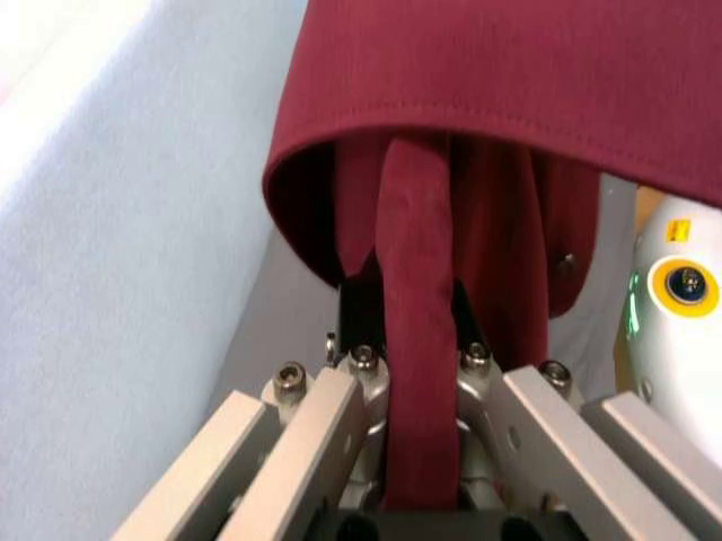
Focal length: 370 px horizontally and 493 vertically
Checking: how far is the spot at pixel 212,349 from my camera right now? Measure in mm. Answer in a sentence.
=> The spot at pixel 212,349 appears at a camera distance of 631 millimeters.
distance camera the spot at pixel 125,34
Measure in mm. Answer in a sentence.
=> The distance between the camera and the spot at pixel 125,34 comes out to 503 millimeters.
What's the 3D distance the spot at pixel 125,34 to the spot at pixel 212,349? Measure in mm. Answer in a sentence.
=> The spot at pixel 125,34 and the spot at pixel 212,349 sit about 379 millimeters from each other.
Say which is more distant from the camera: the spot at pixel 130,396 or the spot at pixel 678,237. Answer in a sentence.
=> Between the spot at pixel 130,396 and the spot at pixel 678,237, the object deeper in the scene is the spot at pixel 678,237.
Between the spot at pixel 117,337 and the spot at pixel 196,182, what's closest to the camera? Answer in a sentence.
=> Of the spot at pixel 117,337 and the spot at pixel 196,182, the camera is closer to the spot at pixel 117,337.
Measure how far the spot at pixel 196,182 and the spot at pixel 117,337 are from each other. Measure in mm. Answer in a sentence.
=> The distance from the spot at pixel 196,182 to the spot at pixel 117,337 is 212 millimeters.
